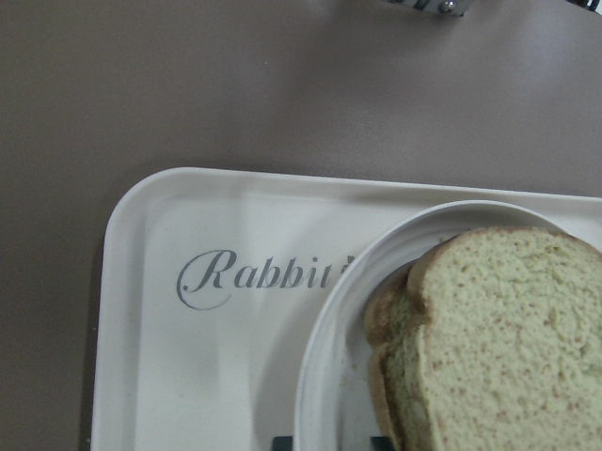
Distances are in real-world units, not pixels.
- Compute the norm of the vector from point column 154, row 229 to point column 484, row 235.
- Approximately 0.145 metres
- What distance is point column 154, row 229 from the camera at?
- Approximately 0.199 metres
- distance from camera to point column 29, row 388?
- Approximately 0.177 metres
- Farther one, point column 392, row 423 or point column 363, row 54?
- Point column 363, row 54
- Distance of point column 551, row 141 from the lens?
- Approximately 0.287 metres
